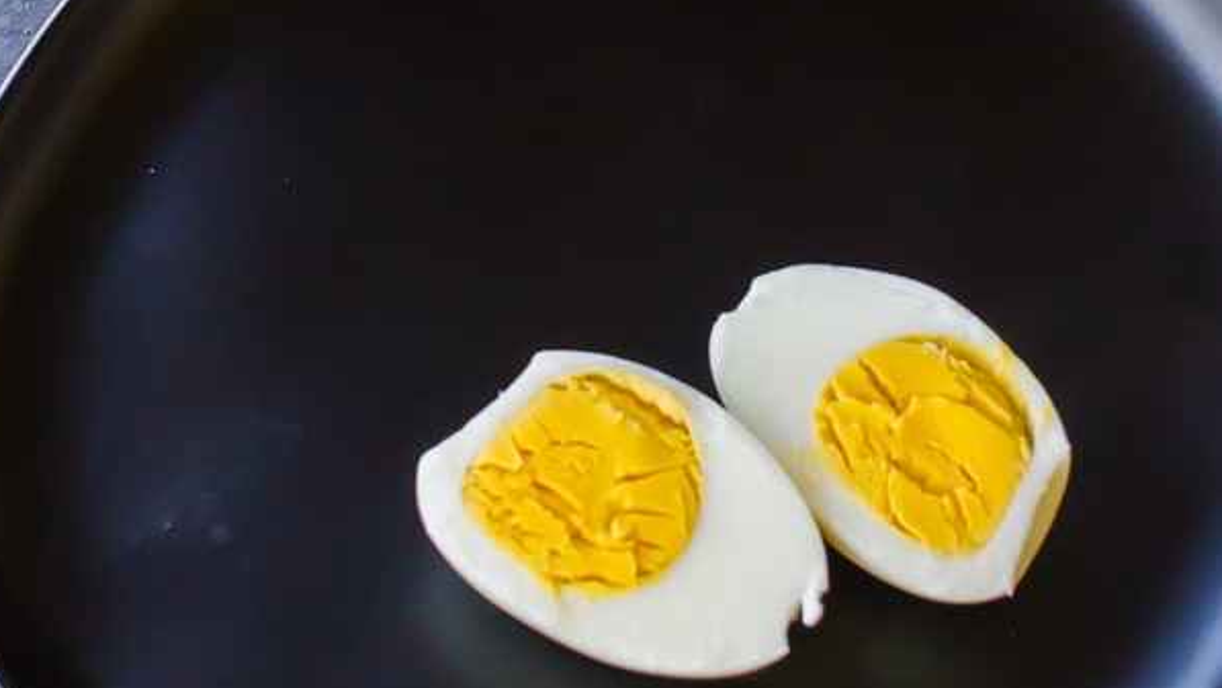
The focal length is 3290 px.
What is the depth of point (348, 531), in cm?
46.1
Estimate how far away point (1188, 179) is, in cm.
49.1
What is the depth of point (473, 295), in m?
0.484
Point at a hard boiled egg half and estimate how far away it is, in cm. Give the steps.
Position in the image: (625, 519)
Edges: (445, 439), (817, 607)
Size in pixels = sqrt((817 - 445)**2 + (607 - 439)**2) = 408 px
Actual size ~ 5.5 cm
Distance from the camera = focal length * actual size / size in pixels = 3290 * 5.5 / 408 = 44.4 cm
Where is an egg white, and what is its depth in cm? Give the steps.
Position in the image: (680, 600)
Edges: (420, 474), (821, 600)
Size in pixels = sqrt((821 - 420)**2 + (600 - 474)**2) = 420 px
Actual size ~ 5.7 cm
Distance from the camera = focal length * actual size / size in pixels = 3290 * 5.7 / 420 = 44.6 cm
